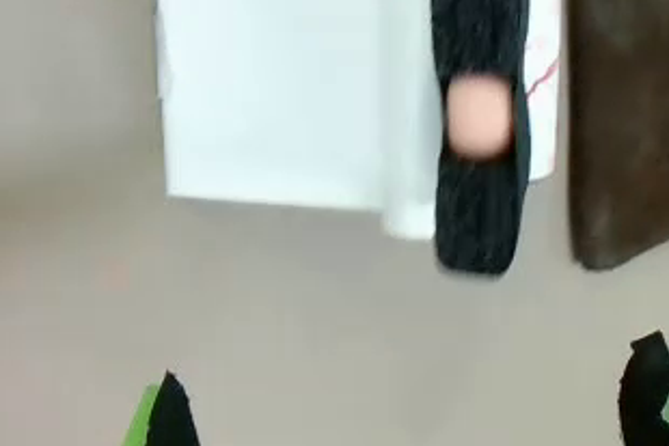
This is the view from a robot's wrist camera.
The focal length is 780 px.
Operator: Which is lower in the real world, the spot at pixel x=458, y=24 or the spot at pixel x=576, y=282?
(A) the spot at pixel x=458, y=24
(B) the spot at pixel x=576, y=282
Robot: B
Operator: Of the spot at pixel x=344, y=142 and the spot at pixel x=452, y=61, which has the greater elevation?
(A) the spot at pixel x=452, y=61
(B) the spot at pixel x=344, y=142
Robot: A
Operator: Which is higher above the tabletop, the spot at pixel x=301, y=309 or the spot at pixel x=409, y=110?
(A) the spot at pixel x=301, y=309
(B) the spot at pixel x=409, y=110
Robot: B
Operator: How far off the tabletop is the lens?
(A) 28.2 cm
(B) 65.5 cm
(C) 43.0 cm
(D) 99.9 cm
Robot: A
